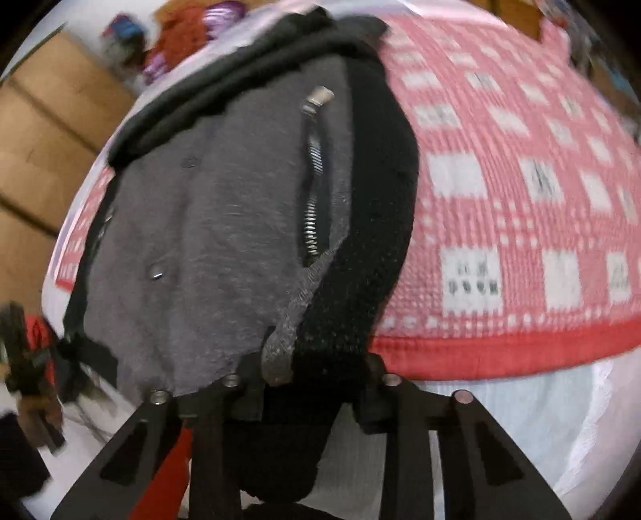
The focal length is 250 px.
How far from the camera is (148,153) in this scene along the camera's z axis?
32.4 cm

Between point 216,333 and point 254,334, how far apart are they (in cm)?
2.9

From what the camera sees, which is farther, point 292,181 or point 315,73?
point 315,73

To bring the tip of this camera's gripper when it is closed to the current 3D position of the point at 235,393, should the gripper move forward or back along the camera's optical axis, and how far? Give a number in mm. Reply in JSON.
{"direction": "back", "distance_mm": 53}

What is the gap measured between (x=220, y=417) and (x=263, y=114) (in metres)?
0.250

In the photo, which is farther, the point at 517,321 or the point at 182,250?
the point at 182,250

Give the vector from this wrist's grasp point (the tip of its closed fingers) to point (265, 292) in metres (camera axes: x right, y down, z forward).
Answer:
(-0.029, -0.024, 0.009)

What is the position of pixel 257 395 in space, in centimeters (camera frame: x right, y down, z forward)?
(-2.0, 4.4, 7.7)

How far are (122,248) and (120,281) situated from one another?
0.159 feet

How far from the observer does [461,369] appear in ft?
0.389

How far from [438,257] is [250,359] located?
0.124 metres

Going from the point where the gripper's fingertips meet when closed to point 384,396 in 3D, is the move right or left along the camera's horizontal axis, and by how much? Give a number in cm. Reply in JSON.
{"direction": "right", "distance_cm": 2.4}

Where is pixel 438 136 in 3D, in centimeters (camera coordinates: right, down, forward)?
(10.8, -11.6, 17.0)

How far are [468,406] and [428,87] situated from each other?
29.5cm

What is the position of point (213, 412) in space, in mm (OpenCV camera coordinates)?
(-32, 45, 64)

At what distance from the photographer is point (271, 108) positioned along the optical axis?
20.6 cm

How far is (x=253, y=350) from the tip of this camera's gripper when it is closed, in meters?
0.036

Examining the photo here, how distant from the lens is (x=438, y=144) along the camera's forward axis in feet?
0.549

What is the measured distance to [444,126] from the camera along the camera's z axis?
0.564ft

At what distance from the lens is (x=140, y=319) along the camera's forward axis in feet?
0.564

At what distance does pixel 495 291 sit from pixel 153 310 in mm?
250

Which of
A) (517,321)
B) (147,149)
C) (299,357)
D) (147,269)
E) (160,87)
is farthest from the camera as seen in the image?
(160,87)

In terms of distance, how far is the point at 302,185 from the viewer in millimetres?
156

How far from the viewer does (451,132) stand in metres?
0.168

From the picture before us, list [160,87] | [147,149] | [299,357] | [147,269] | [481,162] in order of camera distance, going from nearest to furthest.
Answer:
[299,357], [481,162], [147,269], [147,149], [160,87]

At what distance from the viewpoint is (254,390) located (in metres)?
0.080

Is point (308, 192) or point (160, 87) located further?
point (160, 87)
